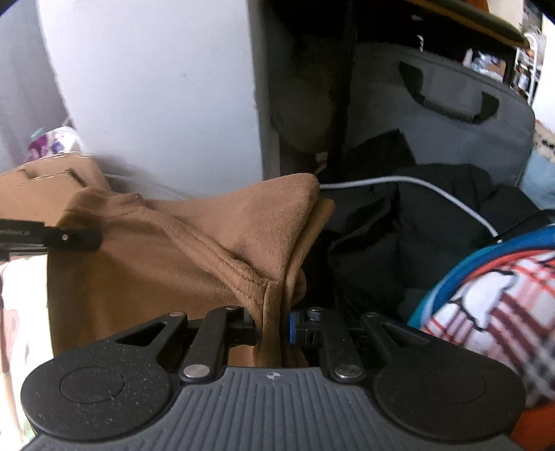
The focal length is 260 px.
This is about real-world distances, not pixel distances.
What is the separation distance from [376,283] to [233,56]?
0.27 metres

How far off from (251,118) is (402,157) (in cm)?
25.8

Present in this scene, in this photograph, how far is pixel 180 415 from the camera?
1.59 inches

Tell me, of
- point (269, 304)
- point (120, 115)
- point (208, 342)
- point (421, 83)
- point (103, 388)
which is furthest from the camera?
point (421, 83)

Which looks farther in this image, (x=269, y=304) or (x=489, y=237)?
(x=489, y=237)

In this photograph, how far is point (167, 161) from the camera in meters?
0.28

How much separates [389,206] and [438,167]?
135mm

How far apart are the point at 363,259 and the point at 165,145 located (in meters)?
0.26

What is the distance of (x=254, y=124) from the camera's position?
251 millimetres

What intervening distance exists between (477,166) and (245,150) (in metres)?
0.38

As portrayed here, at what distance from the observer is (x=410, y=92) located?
319 millimetres

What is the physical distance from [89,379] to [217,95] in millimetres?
250

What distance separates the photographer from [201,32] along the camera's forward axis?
0.17m

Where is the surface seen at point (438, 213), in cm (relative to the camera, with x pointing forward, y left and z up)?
(29.2, -21.3, 2.7)

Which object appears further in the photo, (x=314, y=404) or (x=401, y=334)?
(x=401, y=334)

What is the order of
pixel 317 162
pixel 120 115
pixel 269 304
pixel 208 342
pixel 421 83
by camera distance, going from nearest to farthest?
pixel 208 342 → pixel 269 304 → pixel 120 115 → pixel 421 83 → pixel 317 162

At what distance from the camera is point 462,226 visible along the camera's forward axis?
267 mm

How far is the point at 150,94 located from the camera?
21.3cm

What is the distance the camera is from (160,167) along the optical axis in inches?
11.11

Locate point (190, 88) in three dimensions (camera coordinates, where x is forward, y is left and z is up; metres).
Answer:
(0.214, 0.085, 0.144)

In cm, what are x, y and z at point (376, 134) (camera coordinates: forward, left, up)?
(38.1, -16.5, 16.6)

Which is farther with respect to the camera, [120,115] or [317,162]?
[317,162]

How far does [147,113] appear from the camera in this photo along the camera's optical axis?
22.9 cm
